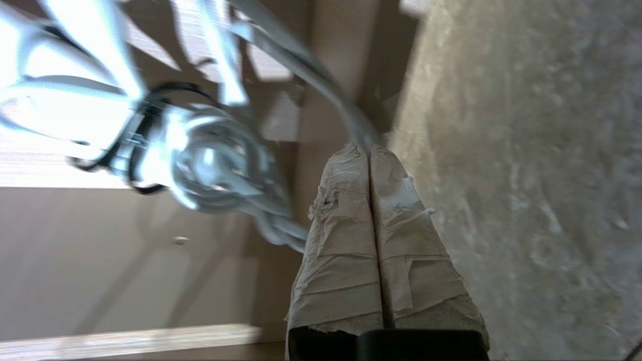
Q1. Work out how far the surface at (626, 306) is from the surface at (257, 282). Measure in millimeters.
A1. 194

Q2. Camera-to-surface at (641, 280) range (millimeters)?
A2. 150

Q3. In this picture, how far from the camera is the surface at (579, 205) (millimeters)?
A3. 179

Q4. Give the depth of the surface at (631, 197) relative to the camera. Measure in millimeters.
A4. 154

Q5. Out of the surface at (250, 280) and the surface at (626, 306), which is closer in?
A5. surface at (626, 306)

